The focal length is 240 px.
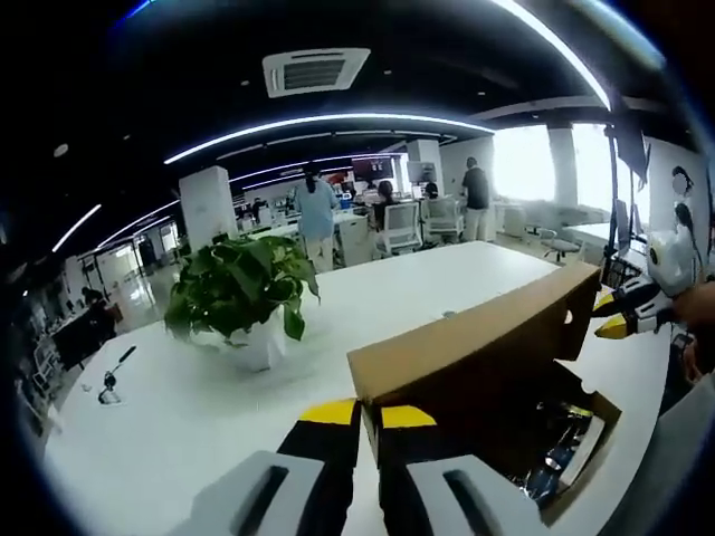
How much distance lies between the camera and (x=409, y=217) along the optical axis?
2.50 m

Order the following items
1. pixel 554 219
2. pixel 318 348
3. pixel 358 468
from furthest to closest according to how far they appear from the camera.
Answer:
1. pixel 554 219
2. pixel 318 348
3. pixel 358 468

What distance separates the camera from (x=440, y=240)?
3.38m

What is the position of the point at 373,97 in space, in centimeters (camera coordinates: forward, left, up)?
(298.1, -8.4, 327.5)

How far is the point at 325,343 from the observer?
22.10 inches

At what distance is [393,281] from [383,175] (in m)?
2.76

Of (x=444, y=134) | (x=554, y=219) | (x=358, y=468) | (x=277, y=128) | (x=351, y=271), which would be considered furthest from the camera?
(x=444, y=134)

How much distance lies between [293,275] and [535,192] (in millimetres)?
5063

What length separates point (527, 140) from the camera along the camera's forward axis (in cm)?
332.0

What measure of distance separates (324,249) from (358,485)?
269.4cm

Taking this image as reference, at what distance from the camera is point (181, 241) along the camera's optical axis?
4.15 meters

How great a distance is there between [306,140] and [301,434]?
5642 mm

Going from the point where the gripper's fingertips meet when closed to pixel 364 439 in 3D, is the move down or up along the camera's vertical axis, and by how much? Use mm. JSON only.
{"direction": "down", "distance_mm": 172}

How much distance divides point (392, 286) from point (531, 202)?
440.0 cm

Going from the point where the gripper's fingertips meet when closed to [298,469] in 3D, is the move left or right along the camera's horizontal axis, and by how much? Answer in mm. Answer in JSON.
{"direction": "left", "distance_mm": 17}

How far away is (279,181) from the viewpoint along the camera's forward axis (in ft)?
17.71

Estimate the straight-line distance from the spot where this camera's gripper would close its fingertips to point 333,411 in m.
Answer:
0.04

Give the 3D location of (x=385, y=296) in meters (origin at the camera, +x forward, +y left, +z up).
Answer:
(0.755, -0.055, -0.016)

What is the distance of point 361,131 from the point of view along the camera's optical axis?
4.30 metres

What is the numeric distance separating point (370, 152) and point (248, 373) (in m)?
6.76

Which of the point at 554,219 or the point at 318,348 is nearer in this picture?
the point at 318,348

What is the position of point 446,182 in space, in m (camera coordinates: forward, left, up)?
(5.682, -2.111, 2.967)

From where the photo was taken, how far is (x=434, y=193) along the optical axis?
120.73 inches

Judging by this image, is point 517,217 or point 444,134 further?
point 444,134

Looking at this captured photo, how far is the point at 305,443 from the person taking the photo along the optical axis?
0.214ft

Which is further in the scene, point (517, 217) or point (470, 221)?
point (517, 217)

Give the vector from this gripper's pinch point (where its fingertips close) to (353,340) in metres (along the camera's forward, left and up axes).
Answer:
(0.437, 0.034, -0.066)
